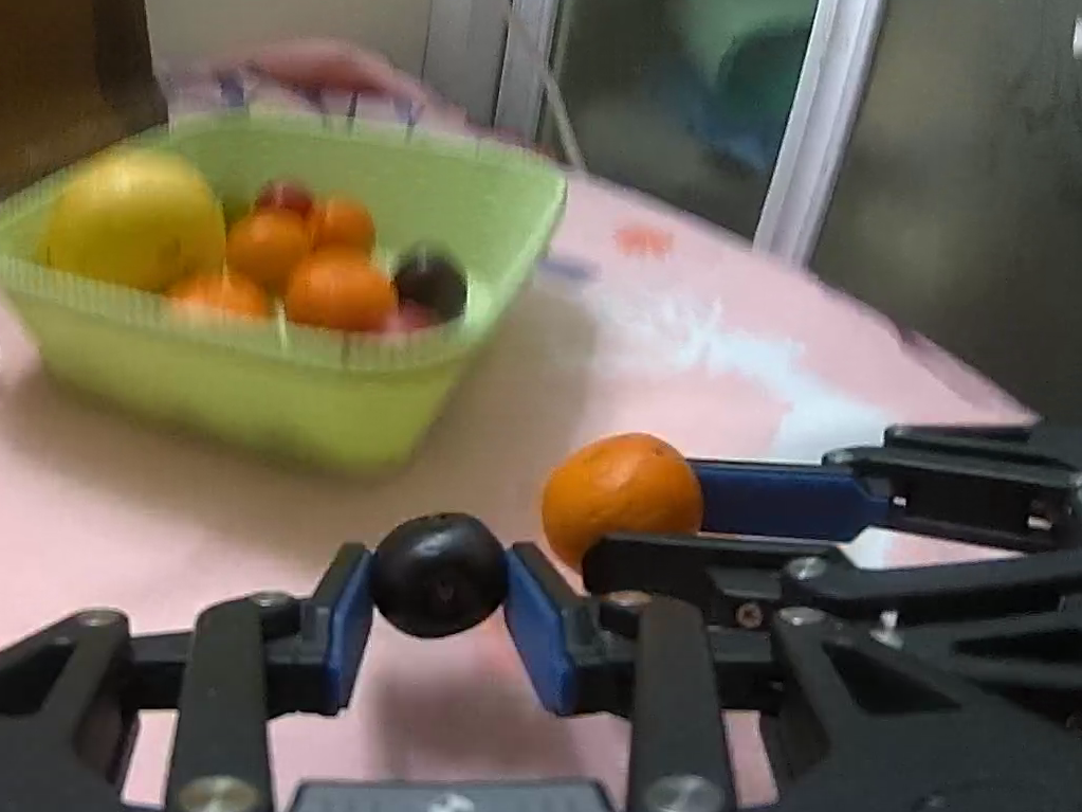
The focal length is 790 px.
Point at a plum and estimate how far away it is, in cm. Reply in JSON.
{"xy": [438, 576], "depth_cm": 14.6}
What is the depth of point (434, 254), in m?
0.270
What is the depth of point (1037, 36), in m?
0.315
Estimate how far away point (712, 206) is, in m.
0.563
